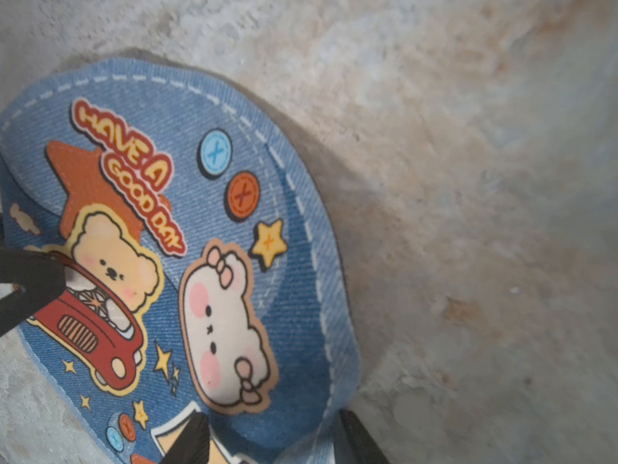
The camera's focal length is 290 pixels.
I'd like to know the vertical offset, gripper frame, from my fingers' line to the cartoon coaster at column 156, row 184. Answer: up by 2.5 in
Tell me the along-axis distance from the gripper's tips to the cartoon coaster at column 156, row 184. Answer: 1.5 in
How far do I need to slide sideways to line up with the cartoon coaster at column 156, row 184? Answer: left by 1.6 in
